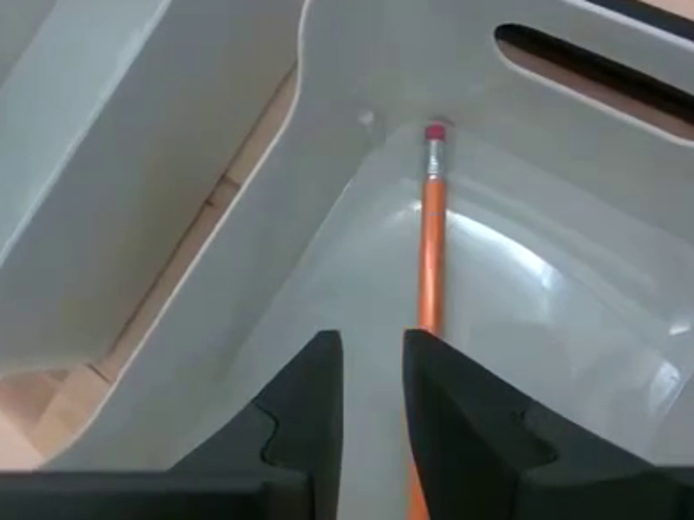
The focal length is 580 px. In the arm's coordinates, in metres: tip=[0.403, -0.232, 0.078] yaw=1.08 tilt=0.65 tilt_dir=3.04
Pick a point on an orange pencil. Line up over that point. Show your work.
Orange pencil: at (431, 257)
Where the gripper would land: (420, 366)
Offset right in the image ≈ 0.006 m
Offset up in the image ≈ 0.035 m
Image right, in the arm's axes = (cos(yaw), sin(yaw)) = (cos(1.08), sin(1.08)) = (0.471, 0.882)
Image up, in the arm's axes = (-sin(yaw), cos(yaw)) = (-0.882, 0.471)
Move = offset right · image right + offset up · image up = 0.006 · (0.471, 0.882) + 0.035 · (-0.882, 0.471) = (-0.028, 0.022) m
New position = tip + move = (0.403, -0.232) + (-0.028, 0.022) = (0.375, -0.210) m
Length of the move = √((-0.028)² + 0.022²) = 0.036 m
Lined up before moving (within 0.02 m)? 0.036 ≥ 0.02, so no
